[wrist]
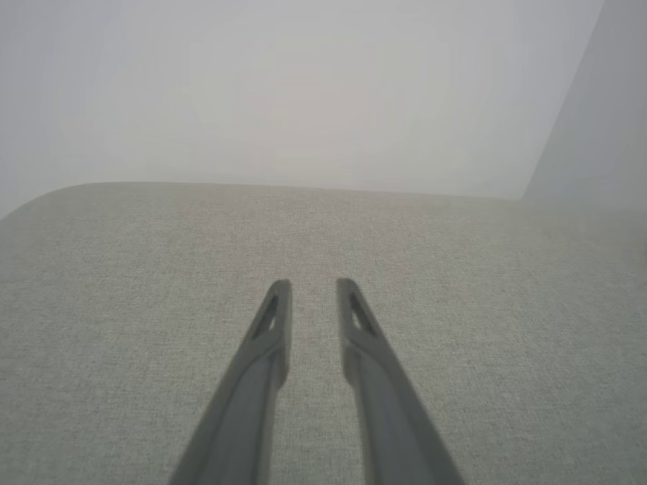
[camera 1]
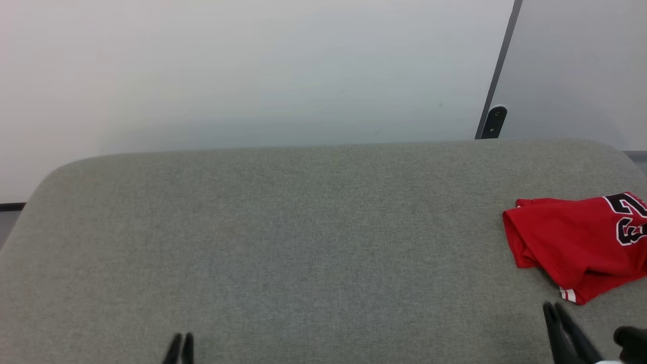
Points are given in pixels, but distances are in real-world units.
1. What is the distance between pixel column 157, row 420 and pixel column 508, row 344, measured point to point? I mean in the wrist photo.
Roughly 25.3 centimetres.
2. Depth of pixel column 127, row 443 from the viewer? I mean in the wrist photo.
Roughly 18.7 centimetres.
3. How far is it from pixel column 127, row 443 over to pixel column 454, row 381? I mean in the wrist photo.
Roughly 20.9 centimetres.
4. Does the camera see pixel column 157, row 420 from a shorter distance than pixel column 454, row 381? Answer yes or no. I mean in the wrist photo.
Yes.
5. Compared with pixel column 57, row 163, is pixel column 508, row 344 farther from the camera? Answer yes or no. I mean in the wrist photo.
No.
